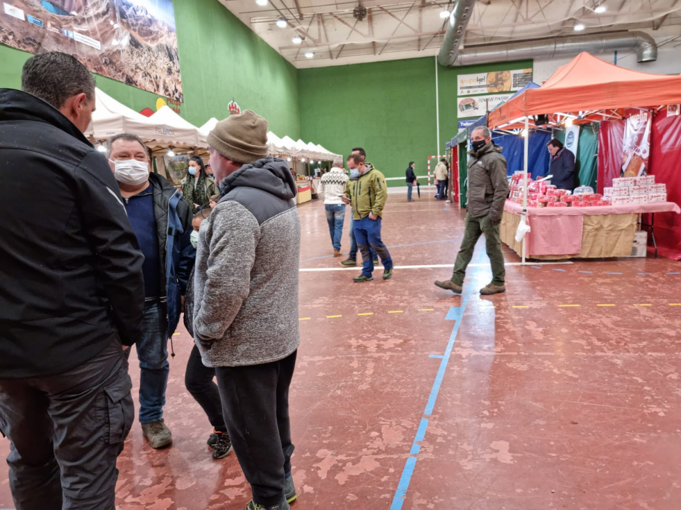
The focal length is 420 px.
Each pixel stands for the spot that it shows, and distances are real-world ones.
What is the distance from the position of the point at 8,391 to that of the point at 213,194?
5743mm

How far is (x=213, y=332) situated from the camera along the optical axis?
59.8 inches

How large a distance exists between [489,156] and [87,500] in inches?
176

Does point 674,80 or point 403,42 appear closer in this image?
point 674,80

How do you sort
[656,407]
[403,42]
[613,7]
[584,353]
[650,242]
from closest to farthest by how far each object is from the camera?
1. [656,407]
2. [584,353]
3. [650,242]
4. [613,7]
5. [403,42]

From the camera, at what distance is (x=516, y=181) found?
8.11m

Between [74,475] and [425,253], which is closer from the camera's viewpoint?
[74,475]

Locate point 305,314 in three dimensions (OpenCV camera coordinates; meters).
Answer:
(-0.38, 0.65, 4.60)

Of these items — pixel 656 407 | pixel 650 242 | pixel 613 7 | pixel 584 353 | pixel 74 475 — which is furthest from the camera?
pixel 613 7

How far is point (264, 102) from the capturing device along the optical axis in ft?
62.3

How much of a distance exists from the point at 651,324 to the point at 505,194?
5.83 ft

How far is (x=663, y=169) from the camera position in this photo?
6.56 m

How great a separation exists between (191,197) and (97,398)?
577cm

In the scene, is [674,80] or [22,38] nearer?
[674,80]

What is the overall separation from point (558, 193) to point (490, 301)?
2688 millimetres

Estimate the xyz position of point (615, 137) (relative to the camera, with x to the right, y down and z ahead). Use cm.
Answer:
(508, -216, 779)

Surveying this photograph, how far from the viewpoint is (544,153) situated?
1184cm

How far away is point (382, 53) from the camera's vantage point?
22.9 metres

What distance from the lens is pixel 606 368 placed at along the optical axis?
304 centimetres

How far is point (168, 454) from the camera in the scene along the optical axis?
94.3 inches

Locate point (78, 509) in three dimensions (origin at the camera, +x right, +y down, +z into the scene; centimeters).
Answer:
(-86, 83, 138)

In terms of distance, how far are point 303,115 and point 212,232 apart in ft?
81.0

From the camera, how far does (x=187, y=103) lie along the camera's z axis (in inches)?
511
